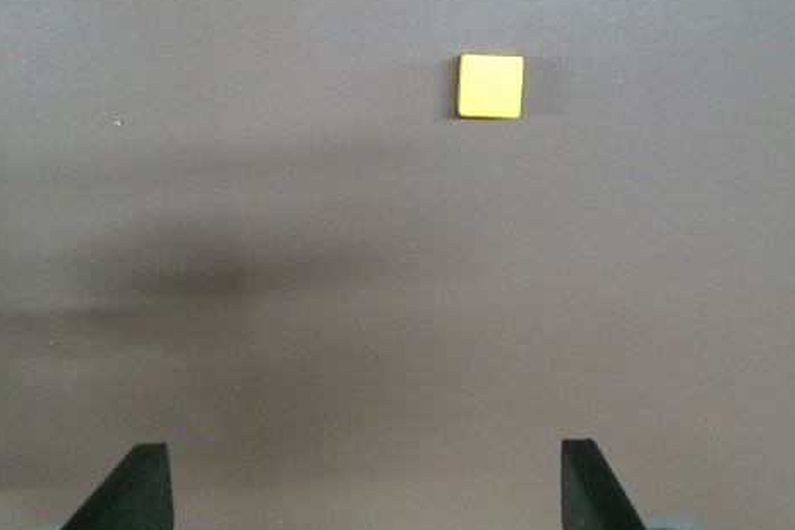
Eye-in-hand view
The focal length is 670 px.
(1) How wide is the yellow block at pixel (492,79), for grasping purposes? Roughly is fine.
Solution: 5 cm
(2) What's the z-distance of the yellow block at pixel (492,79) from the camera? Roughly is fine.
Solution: 55 cm
